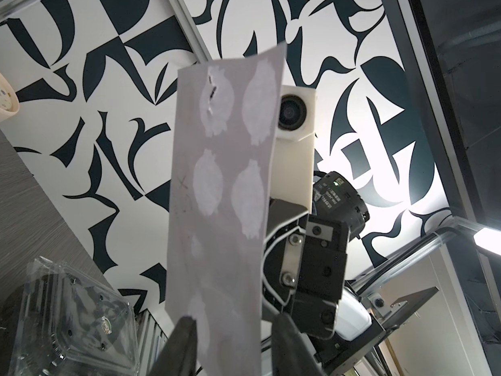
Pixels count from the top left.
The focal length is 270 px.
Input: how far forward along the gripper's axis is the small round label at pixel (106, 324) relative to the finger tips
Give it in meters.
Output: 0.211 m.
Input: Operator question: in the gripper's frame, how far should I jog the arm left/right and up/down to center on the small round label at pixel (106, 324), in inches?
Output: Left by 7.4 in, down by 11.2 in.
